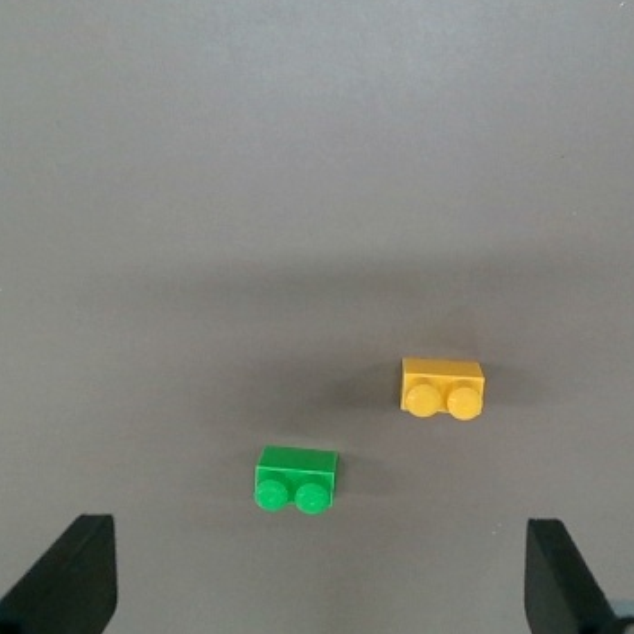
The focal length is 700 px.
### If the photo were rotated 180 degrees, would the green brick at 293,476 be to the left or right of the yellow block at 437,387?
right

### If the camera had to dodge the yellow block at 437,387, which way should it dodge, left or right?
left

